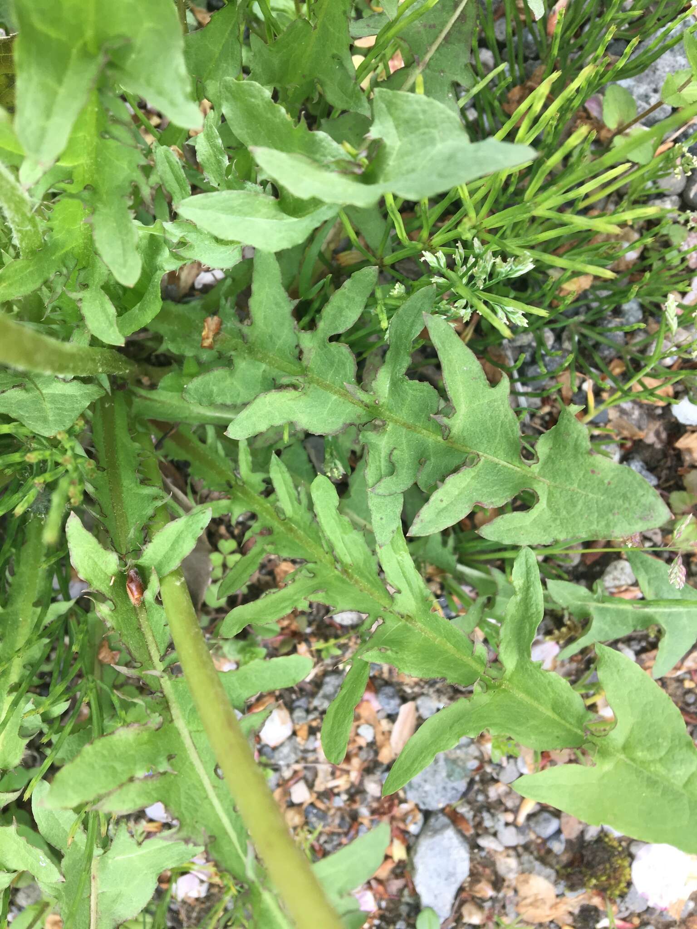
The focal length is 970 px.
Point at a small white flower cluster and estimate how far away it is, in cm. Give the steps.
Location: (477, 280)
Edge pixels: (422, 257), (525, 273)
Size in pixels = √((525 − 422)² + (273 − 257)²) = 104 px
True size ≈ 2.8 cm
Distance from the camera = focal length × true size / size in pixels = 970 × 2.8 / 104 = 26.1 cm
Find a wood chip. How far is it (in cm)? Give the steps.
Location: (403, 726)
Edge pixels: (395, 753), (412, 701)
Size in pixels = √((412 − 395)² + (753 − 701)²) = 55 px
True size ≈ 2.0 cm
Distance from the camera = focal length × true size / size in pixels = 970 × 2.0 / 55 = 35.3 cm
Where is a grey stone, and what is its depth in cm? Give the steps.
Location: (439, 864)
Edge pixels: (439, 918), (441, 814)
Size in pixels = √((441 − 439)² + (918 − 814)²) = 104 px
True size ≈ 3.7 cm
Distance from the camera = focal length × true size / size in pixels = 970 × 3.7 / 104 = 34.5 cm
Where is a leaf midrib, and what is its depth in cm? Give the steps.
Location: (360, 581)
Edge pixels: (170, 436), (580, 742)
Size in pixels = √((580 − 170)² + (742 − 436)²) = 512 px
True size ≈ 14.9 cm
Distance from the camera = focal length × true size / size in pixels = 970 × 14.9 / 512 = 28.2 cm
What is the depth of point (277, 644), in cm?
35.2
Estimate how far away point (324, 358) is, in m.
0.277
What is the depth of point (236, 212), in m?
0.227
